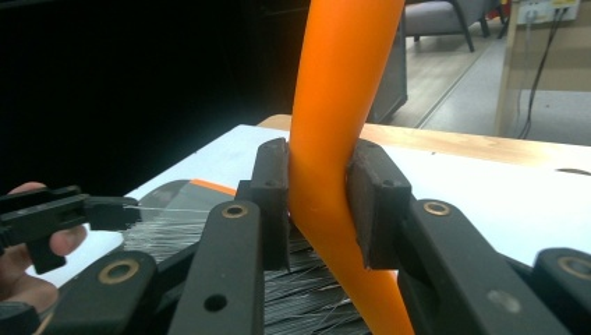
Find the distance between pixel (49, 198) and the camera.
The depth is 8.3in.
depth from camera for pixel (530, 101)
About 49.9in from the camera.
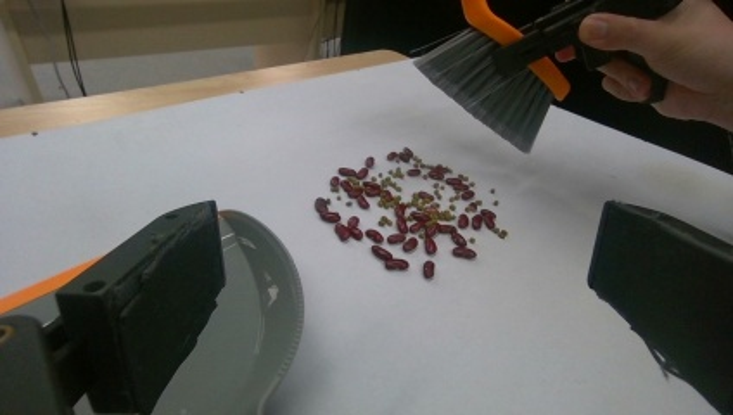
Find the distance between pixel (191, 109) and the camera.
The depth is 15.6in.
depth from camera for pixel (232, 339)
About 7.8in from the camera.
